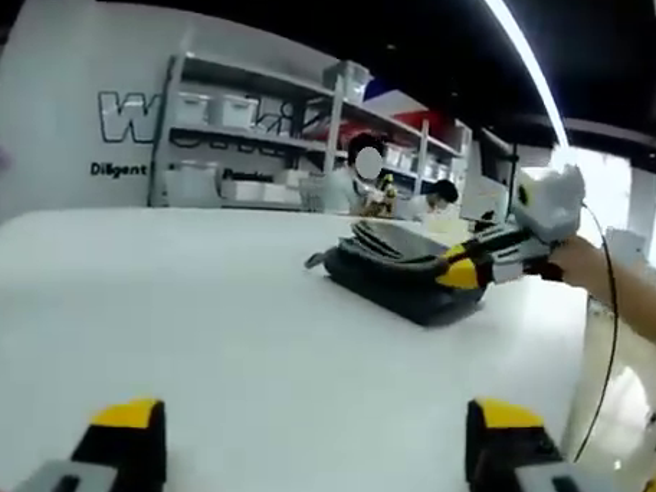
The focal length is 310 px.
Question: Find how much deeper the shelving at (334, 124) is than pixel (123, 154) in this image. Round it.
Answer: Around 0.69 metres, I think.

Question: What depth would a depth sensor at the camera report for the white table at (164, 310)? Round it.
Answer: Close to 0.27 metres.

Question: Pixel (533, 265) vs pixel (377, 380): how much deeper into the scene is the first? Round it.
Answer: I'd say 0.07 metres.

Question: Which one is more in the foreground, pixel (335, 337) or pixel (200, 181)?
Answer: Closer: pixel (335, 337)

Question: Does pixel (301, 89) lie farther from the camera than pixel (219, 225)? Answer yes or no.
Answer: yes

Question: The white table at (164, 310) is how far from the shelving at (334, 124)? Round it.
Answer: Around 2.90 metres, point to point.

